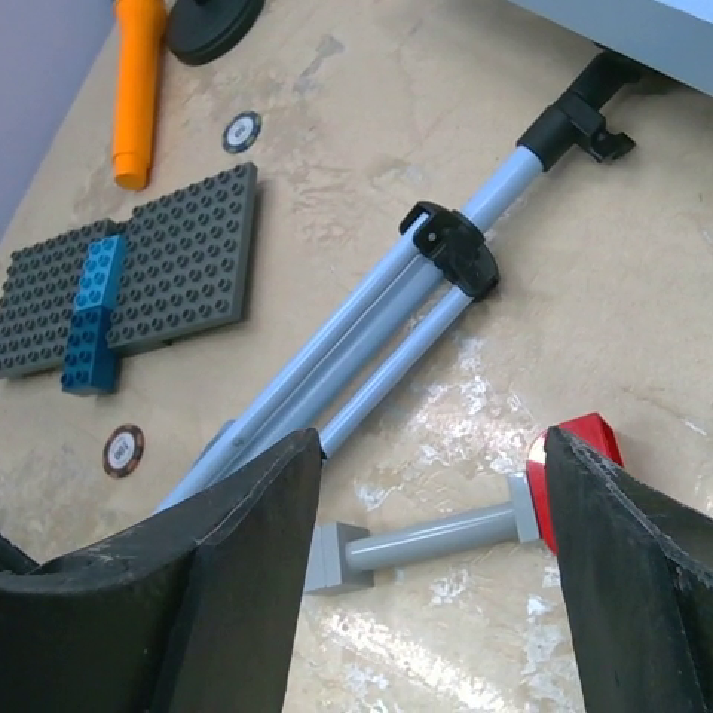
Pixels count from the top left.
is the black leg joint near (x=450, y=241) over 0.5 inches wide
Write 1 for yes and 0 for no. 1
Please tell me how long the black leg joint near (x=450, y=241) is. 6.0 centimetres.
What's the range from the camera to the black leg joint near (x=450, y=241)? 33.2 centimetres.
